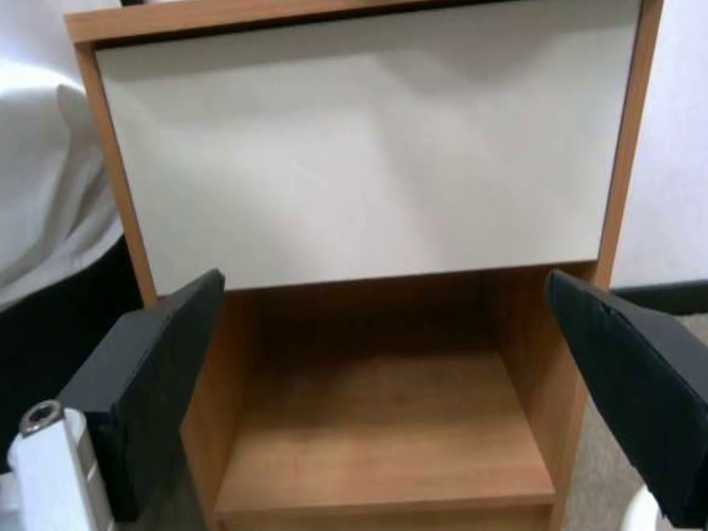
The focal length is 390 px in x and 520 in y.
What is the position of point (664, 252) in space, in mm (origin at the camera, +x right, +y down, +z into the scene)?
(539, -17, 681)

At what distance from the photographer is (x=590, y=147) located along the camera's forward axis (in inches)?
11.21

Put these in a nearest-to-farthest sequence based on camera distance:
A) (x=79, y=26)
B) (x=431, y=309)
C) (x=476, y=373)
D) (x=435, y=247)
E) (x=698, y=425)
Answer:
(x=698, y=425), (x=79, y=26), (x=435, y=247), (x=476, y=373), (x=431, y=309)

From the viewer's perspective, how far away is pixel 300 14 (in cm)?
23.7

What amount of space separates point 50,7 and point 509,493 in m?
0.585

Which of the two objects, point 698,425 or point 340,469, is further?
point 340,469

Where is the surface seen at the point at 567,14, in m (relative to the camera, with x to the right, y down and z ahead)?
(0.135, -0.119, 0.250)

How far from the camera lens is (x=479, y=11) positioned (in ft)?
0.812

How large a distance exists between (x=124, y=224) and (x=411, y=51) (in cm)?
24.4

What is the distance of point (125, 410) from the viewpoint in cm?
7.1

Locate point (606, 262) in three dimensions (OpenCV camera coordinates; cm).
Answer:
(20.3, -0.2, 31.7)

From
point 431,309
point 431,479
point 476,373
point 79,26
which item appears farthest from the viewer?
point 431,309

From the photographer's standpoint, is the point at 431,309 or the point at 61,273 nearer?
the point at 61,273

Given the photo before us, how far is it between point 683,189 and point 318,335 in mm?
623

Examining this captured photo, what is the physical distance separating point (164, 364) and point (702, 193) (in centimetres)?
83.3

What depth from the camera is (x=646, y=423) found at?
3.25 inches

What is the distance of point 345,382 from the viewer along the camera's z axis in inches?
21.97

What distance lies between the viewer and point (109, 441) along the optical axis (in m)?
0.069

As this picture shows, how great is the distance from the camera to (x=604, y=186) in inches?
11.64

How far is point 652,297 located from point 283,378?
66.3 centimetres

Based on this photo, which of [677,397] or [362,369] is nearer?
[677,397]

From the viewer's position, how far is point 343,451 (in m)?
0.478
